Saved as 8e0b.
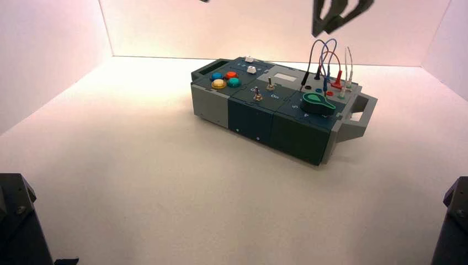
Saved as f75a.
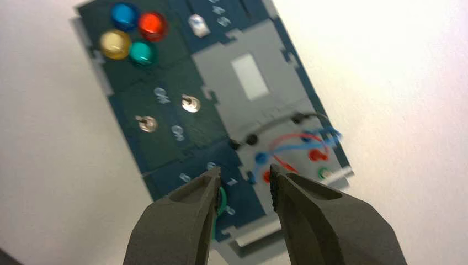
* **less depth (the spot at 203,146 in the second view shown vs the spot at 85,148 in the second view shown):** spot at 203,146 in the second view shown
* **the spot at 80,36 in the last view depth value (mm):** 268
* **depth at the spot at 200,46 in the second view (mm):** 264
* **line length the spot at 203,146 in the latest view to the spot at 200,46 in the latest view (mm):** 113
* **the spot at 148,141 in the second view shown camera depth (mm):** 265
